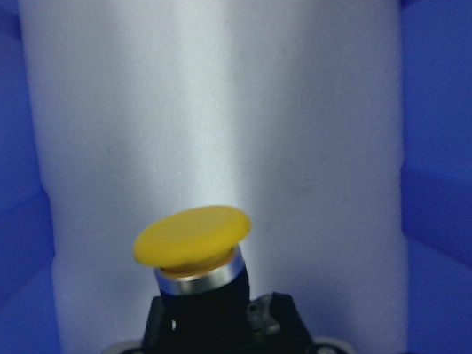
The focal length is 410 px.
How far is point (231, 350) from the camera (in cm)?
13.1
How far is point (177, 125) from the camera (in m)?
0.197
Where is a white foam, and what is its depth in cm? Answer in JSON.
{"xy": [194, 82], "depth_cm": 19.5}
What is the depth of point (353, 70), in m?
0.192
